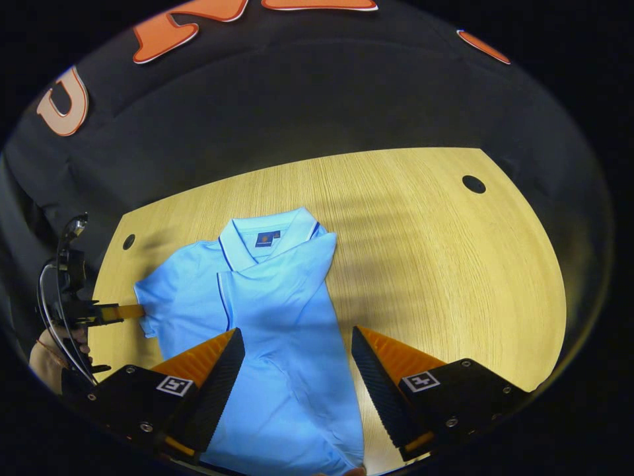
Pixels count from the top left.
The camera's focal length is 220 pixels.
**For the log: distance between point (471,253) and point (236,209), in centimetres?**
42.5 centimetres

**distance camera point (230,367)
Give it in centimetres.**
9.8 centimetres

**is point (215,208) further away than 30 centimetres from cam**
yes

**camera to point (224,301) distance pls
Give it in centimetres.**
27.3 centimetres

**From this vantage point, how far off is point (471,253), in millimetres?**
259 millimetres

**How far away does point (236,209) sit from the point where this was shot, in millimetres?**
392 millimetres

